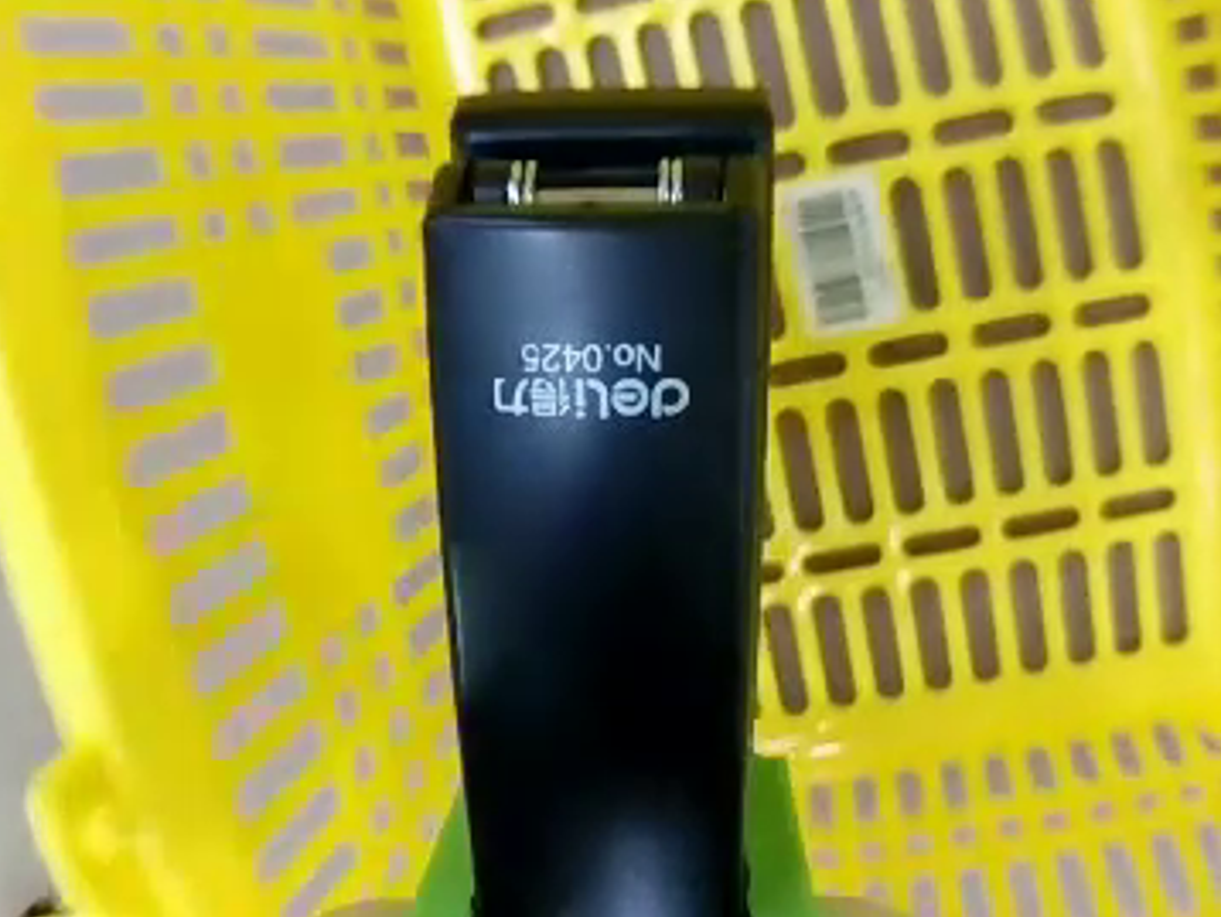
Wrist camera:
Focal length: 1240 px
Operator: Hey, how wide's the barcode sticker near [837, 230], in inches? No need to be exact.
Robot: ~1 inch
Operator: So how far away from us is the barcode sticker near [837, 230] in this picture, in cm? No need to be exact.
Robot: ~31 centimetres
